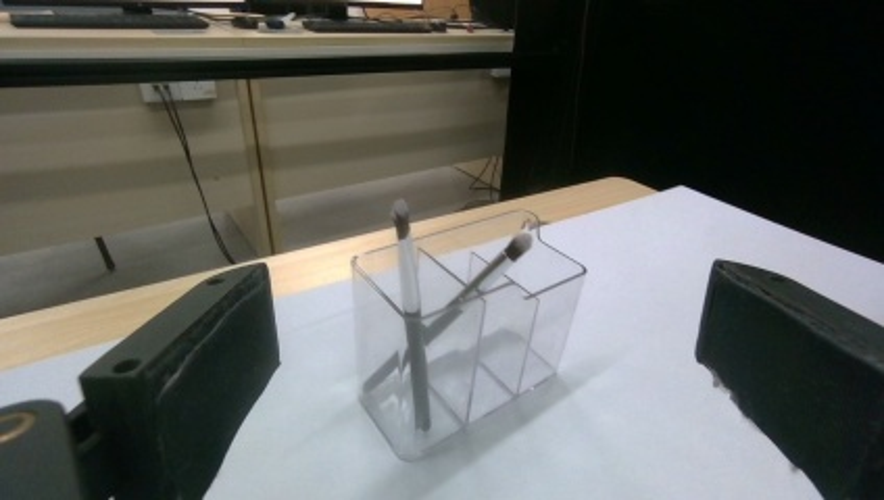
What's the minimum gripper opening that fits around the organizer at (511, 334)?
About 14.3 centimeters across.
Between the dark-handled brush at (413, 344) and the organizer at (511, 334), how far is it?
Around 6.8 centimeters, point to point.
